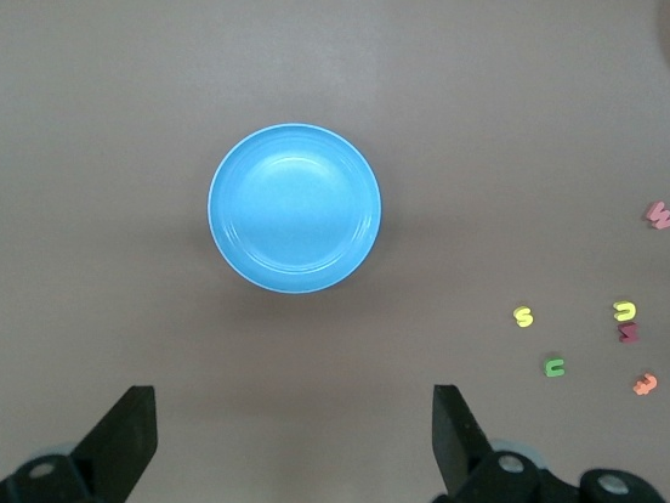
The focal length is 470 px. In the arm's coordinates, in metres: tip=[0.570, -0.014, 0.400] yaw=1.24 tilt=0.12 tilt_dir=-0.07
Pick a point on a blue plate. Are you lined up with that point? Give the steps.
Blue plate: pixel (293, 197)
Where the gripper would land: (305, 200)
Offset right in the picture ≈ -0.014 m
Offset up in the picture ≈ 0.004 m
Picture right, in the arm's axes = (cos(yaw), sin(yaw)) = (cos(1.24), sin(1.24)) = (0.325, 0.946)
Picture up, in the arm's axes = (-sin(yaw), cos(yaw)) = (-0.946, 0.325)
Move = offset right × picture right + offset up × picture up = -0.014 × (0.325, 0.946) + 0.004 × (-0.946, 0.325) = (-0.008, -0.012) m
Target = tip + move = (0.570, -0.014) + (-0.008, -0.012) = (0.562, -0.026) m
Distance to move = √((-0.008)² + (-0.012)²) = 0.014 m
Lined up (within 0.02 m)? 0.014 < 0.02, so yes
